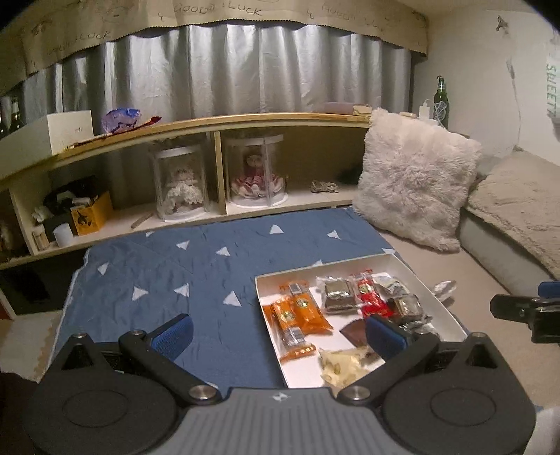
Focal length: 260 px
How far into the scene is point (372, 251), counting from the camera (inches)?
25.8 inches, roughly.
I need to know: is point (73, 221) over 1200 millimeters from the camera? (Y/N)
N
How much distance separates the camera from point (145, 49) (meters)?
It's 0.649 meters away.
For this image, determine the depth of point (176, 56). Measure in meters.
Roughly 0.721 meters.
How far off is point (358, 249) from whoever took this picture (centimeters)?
The depth is 66.1 centimeters.
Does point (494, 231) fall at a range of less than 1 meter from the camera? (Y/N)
Y
